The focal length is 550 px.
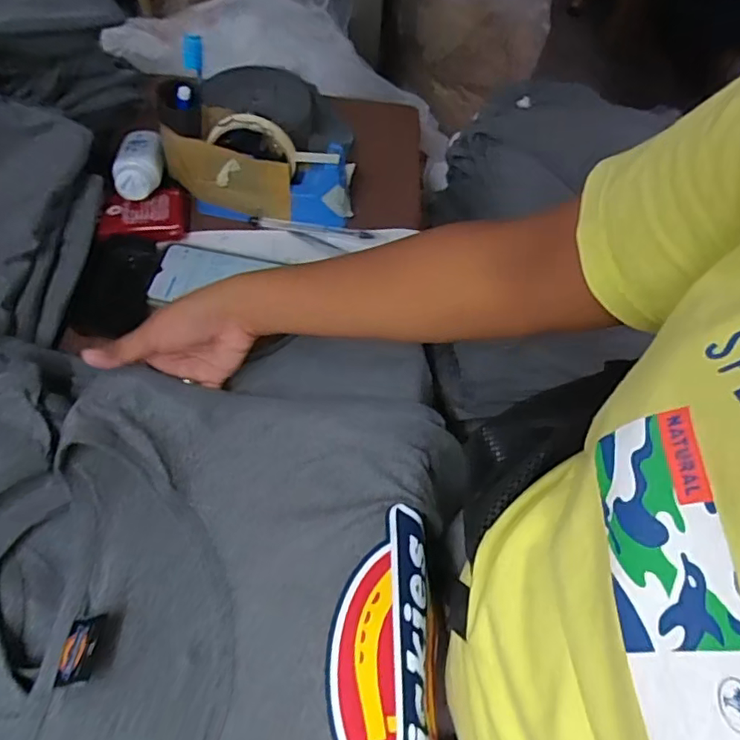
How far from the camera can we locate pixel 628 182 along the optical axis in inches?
10.60

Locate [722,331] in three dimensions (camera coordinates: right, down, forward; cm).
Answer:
(12.8, -1.4, 19.9)

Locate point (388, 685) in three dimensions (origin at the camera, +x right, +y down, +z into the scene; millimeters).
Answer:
(12, 216, 377)

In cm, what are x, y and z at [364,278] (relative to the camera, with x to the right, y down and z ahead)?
(-0.4, -6.5, 38.7)

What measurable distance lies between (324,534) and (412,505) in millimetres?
74

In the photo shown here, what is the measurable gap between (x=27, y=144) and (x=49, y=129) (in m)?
0.024

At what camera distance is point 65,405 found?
44.3cm

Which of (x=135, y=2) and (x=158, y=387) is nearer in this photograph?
(x=158, y=387)

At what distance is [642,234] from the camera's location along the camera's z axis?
0.256m

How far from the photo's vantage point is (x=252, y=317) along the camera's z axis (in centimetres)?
41.3

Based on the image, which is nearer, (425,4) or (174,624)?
(174,624)

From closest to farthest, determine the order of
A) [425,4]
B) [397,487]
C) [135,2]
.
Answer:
1. [397,487]
2. [425,4]
3. [135,2]

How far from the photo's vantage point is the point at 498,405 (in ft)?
1.932

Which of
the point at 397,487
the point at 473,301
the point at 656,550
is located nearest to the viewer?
the point at 656,550

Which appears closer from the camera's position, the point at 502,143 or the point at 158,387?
the point at 158,387

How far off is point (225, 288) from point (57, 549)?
0.230 m

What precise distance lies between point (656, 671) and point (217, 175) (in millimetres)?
536

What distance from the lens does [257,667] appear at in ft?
1.241

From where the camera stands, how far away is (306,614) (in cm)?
39.9

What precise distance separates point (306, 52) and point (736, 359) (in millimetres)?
802

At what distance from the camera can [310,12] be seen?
0.897 m

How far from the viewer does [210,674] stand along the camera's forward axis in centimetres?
37.2

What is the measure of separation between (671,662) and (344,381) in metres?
0.353
